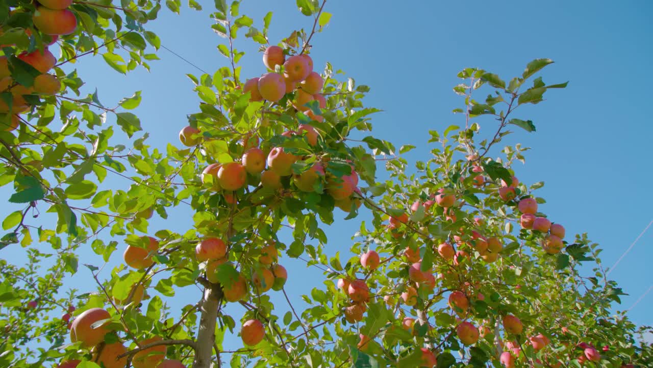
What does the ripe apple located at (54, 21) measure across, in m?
0.078 m
